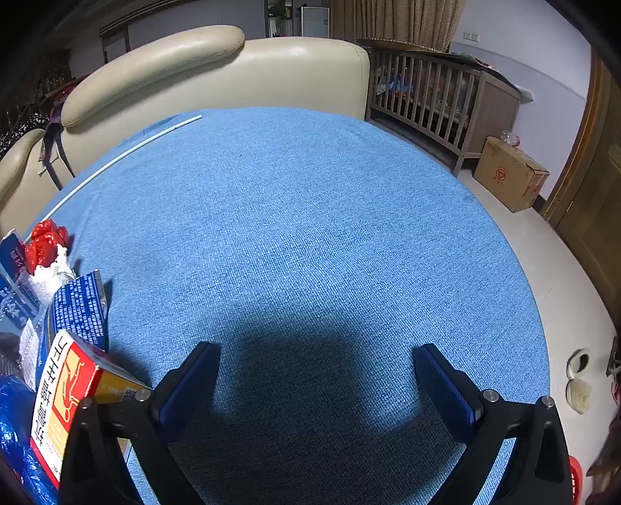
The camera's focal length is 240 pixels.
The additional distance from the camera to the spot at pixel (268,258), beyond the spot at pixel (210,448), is 64 millimeters.
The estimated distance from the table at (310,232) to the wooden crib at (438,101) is 1848 millimeters.
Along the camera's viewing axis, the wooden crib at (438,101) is 1213 millimeters out.
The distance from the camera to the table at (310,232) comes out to 155 millimeters.
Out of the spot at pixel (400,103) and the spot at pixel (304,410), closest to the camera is the spot at pixel (304,410).
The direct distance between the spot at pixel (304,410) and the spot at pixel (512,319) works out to 136 millimeters.
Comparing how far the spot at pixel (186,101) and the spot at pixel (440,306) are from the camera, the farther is the spot at pixel (186,101).
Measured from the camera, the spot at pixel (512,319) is 113 millimeters away.
